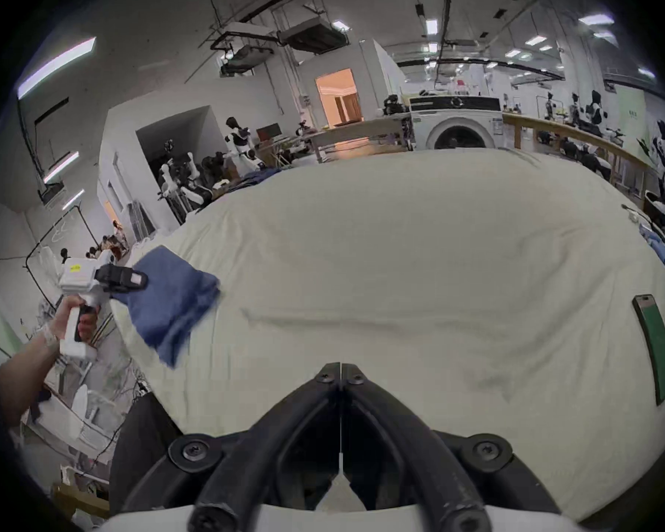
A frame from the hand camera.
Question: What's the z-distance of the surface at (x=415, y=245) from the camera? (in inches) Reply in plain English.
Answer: The distance from the camera to the surface at (x=415, y=245) is 11 in.

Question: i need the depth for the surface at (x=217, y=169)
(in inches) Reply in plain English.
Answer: From where the picture was taken, the surface at (x=217, y=169) is about 150 in away.

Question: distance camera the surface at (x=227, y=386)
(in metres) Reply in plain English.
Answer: In this image, the depth of the surface at (x=227, y=386) is roughly 0.19 m.

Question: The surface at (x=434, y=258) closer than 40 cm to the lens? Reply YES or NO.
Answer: YES

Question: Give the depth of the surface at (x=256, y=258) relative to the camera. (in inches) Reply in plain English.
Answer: In this image, the depth of the surface at (x=256, y=258) is roughly 15 in.

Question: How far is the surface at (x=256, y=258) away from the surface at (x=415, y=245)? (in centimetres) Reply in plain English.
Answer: As the crow flies, the surface at (x=256, y=258) to the surface at (x=415, y=245) is 28 cm.

